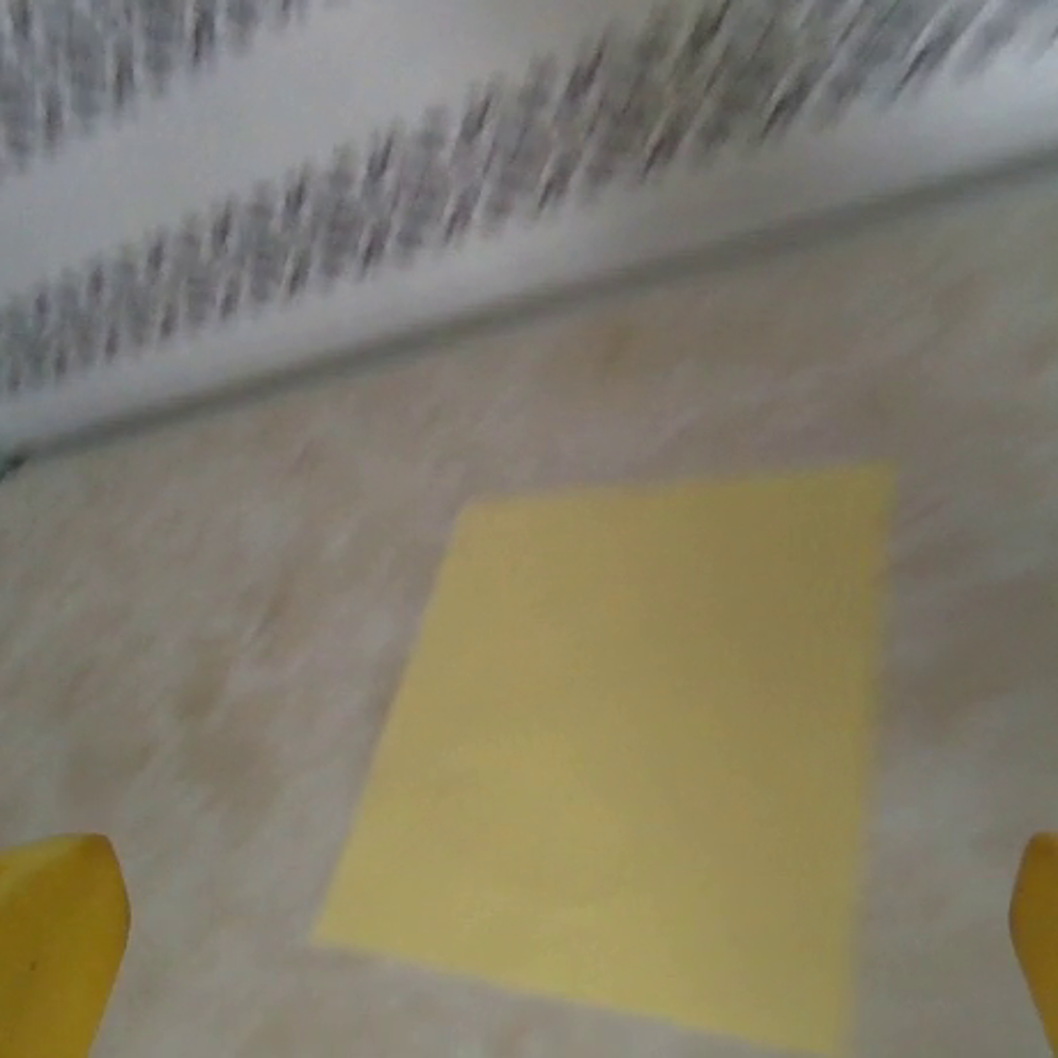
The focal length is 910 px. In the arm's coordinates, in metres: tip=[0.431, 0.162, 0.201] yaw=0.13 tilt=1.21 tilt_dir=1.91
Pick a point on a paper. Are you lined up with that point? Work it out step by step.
Paper: pixel (608, 817)
Where the gripper would land if lowered vertically: below the picture
Error right in the picture ≈ -0.082 m
Error up in the picture ≈ 0.092 m
Picture right, in the arm's axes = (cos(yaw), sin(yaw)) = (cos(0.13), sin(0.13)) = (0.992, 0.130)
Picture up, in the arm's axes = (-sin(yaw), cos(yaw)) = (-0.130, 0.992)
Move = error right × picture right + error up × picture up = -0.082 × (0.992, 0.130) + 0.092 × (-0.130, 0.992) = (-0.093, 0.081) m
New position = tip + move = (0.431, 0.162) + (-0.093, 0.081) = (0.338, 0.243) m
Length of the move = √((-0.093)² + 0.081²) = 0.123 m
Lined up (within 0.02 m)? 0.123 ≥ 0.02, so no
